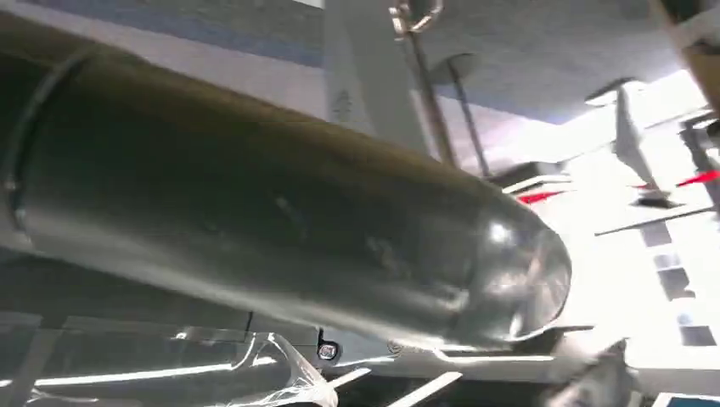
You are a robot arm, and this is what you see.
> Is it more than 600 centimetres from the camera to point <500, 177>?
no
